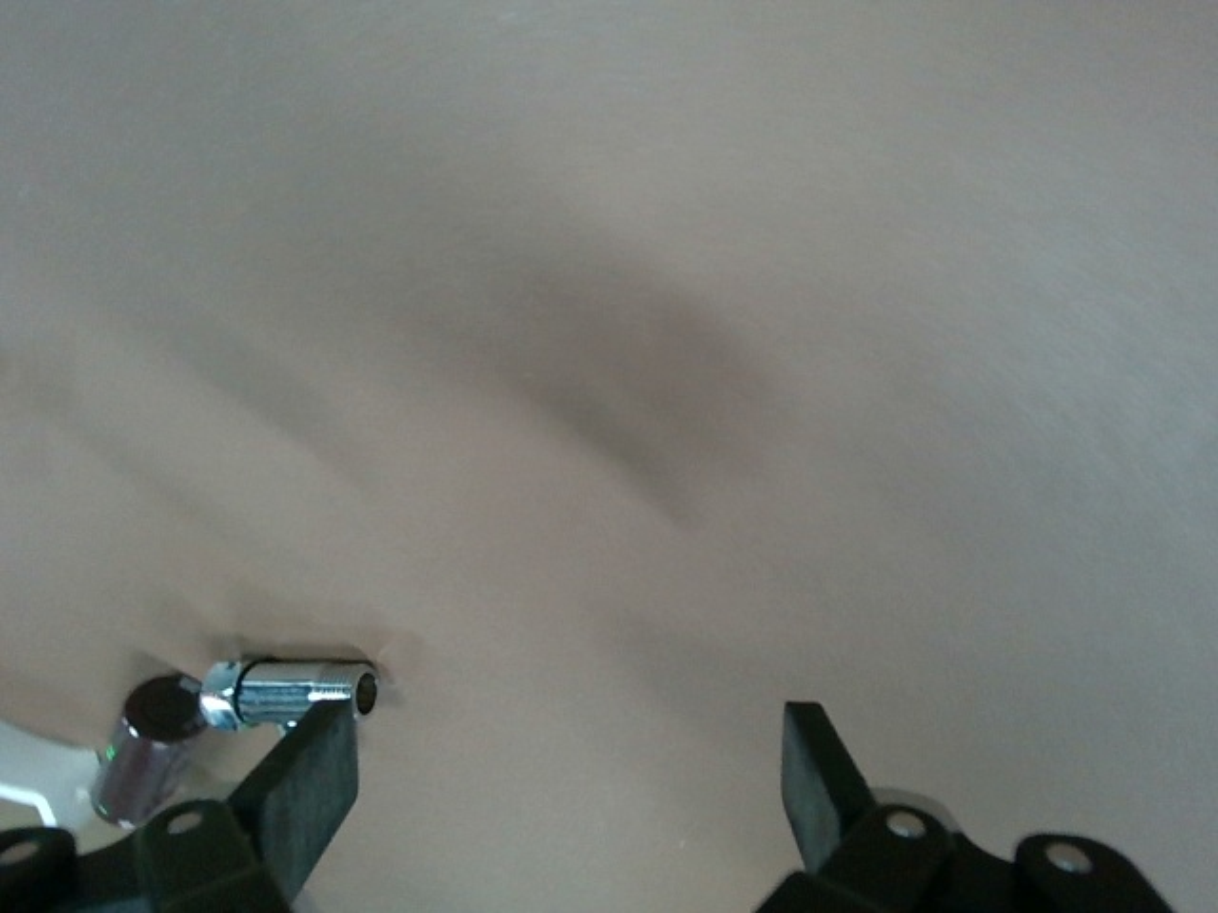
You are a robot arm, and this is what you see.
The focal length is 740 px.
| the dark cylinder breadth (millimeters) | 29 |
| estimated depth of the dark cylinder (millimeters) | 266 |
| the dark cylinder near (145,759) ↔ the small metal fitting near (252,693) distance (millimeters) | 54 |
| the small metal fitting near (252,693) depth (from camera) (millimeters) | 254 |
